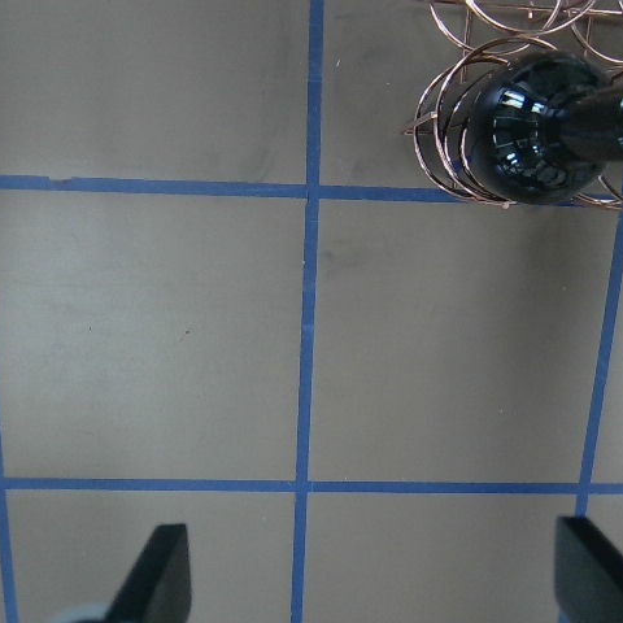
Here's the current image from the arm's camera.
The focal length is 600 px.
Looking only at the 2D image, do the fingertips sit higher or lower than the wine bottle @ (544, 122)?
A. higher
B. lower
B
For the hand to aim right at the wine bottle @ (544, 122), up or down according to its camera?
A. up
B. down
A
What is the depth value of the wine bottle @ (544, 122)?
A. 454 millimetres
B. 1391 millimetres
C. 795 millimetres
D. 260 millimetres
D
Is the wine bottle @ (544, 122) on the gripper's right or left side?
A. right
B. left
A
